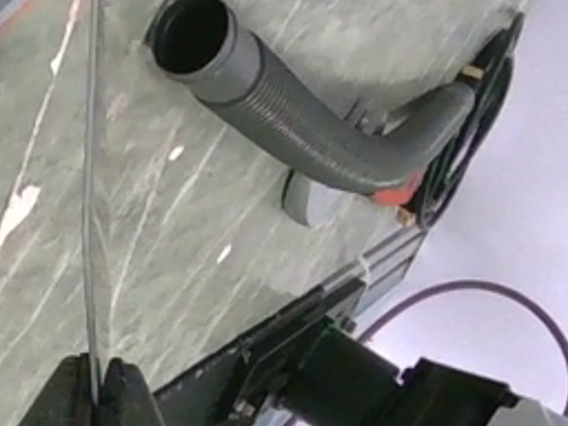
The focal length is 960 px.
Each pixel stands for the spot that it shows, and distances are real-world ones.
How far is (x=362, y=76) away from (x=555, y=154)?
41.6cm

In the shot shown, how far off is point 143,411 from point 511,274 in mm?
779

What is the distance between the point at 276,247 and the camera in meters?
0.483

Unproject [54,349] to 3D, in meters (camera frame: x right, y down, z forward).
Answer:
(-0.077, 0.046, 0.311)

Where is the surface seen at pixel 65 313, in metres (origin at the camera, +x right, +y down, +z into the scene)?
(-0.072, 0.033, 0.307)

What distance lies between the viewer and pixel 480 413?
566 millimetres

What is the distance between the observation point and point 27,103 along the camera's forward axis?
0.224m

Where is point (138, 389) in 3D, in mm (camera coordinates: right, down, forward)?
(-19, 23, 124)

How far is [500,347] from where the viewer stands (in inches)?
34.81

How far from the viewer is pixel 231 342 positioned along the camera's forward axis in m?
0.512

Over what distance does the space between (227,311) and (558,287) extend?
1.508ft

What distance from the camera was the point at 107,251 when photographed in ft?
1.009

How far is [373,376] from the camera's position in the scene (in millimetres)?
602

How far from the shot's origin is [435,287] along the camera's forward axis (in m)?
0.896

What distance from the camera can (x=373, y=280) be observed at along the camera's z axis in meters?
0.774

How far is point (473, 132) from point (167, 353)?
0.382m
